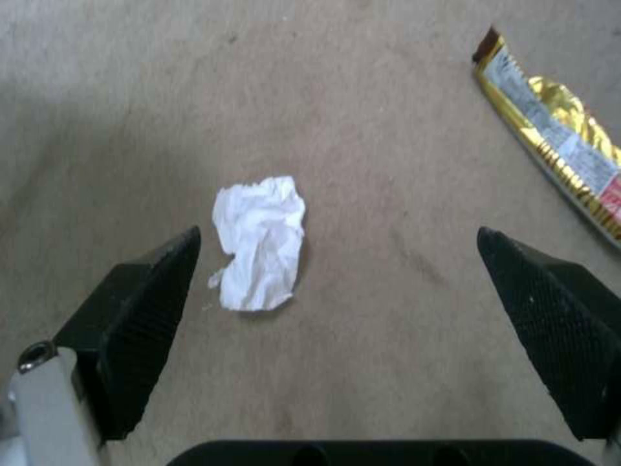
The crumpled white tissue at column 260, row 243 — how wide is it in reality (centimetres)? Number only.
7.7
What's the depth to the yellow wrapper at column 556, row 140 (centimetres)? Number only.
29.9
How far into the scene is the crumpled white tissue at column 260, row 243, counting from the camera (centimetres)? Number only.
26.4
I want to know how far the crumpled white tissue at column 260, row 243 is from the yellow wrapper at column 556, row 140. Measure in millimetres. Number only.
289
